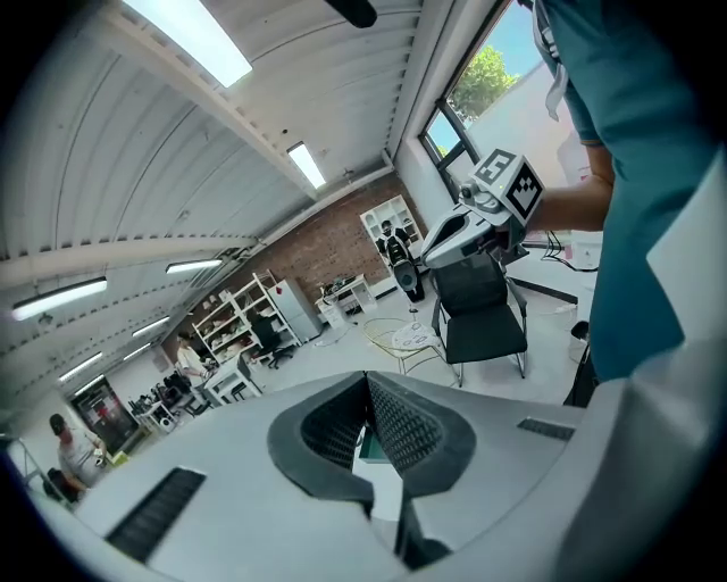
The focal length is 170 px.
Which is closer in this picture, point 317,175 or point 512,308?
point 512,308

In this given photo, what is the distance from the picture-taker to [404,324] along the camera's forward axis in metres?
2.773

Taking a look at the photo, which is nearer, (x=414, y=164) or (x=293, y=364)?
(x=414, y=164)

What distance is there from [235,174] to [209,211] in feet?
2.803

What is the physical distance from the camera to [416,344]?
1.322m

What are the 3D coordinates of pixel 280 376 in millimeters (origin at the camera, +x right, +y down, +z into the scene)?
(-1684, 1857, 3090)

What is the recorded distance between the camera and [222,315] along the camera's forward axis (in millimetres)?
4438

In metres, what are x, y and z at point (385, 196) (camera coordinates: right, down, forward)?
(0.594, -2.280, 3.999)

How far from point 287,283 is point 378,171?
11.176 feet

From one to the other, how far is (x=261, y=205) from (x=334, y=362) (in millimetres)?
3317

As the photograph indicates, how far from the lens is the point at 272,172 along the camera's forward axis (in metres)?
2.228

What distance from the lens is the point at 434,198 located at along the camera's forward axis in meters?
3.116

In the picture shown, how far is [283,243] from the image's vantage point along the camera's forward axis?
4.281 m

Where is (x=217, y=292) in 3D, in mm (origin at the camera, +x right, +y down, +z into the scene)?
(-4693, 199, 4607)

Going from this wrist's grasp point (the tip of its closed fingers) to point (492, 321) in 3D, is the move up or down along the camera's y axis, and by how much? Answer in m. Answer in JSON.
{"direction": "down", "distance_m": 0.206}

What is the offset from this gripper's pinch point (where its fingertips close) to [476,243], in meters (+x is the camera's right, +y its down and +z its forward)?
(0.143, -0.110, 0.089)

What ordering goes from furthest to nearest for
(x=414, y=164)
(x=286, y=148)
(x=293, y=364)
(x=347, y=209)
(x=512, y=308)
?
1. (x=347, y=209)
2. (x=293, y=364)
3. (x=414, y=164)
4. (x=286, y=148)
5. (x=512, y=308)

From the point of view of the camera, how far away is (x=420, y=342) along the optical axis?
1315 mm

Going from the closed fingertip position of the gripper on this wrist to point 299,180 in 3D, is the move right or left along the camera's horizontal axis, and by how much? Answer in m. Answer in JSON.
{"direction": "left", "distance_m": 1.098}

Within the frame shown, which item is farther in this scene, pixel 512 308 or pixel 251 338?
pixel 251 338

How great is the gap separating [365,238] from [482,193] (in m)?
4.193

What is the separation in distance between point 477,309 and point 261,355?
444.6 cm

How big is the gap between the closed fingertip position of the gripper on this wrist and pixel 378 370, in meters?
2.198

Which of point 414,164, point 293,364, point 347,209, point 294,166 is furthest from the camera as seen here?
point 347,209

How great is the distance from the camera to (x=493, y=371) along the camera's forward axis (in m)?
1.176

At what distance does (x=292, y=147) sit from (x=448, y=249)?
89.26 inches

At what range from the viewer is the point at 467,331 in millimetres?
1176
